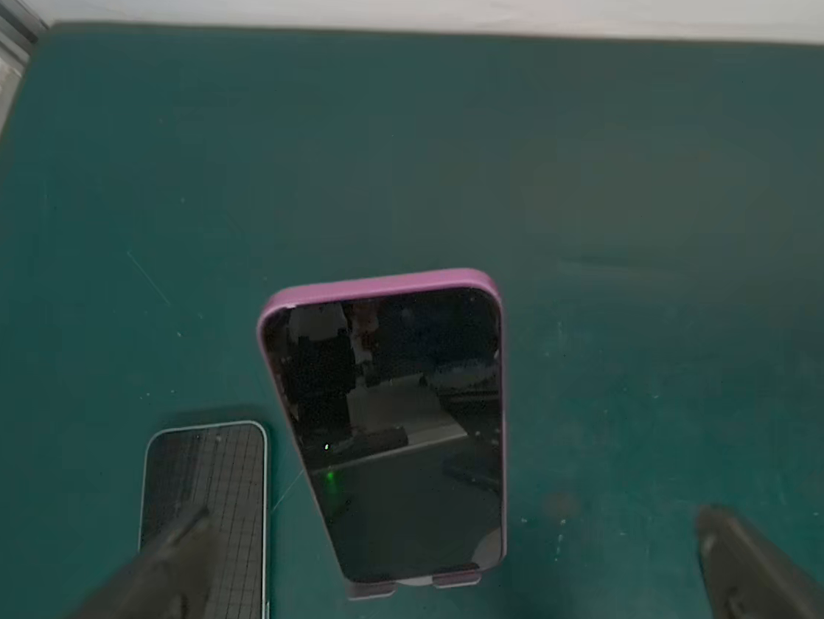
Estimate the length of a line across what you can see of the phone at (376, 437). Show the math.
Physical size ≈ 7.0 cm
Edge pixels: (296, 447), (504, 422)
Size in the image = √((504 - 296)² + (447 - 422)²) = 209 px
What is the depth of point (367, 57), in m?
0.380
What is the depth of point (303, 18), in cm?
38.8
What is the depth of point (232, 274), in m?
0.330
